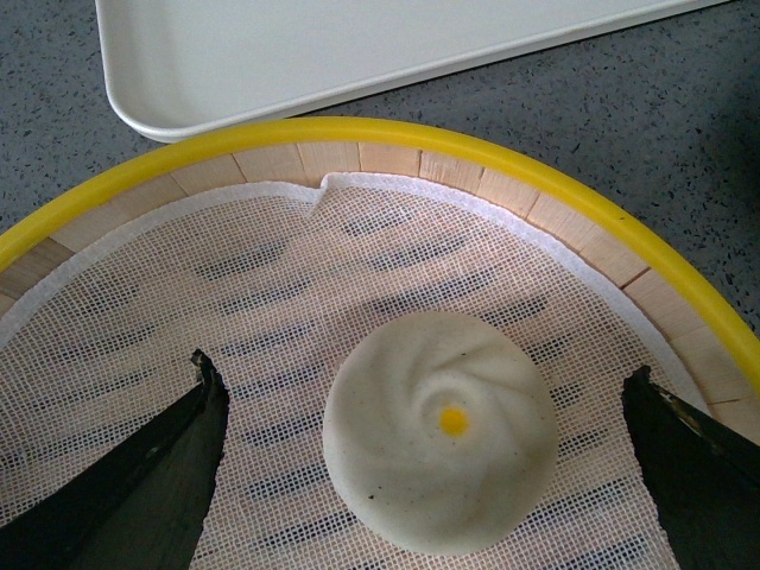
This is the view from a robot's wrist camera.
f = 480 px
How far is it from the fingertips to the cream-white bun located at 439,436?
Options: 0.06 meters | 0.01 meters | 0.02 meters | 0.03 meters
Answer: 0.01 meters
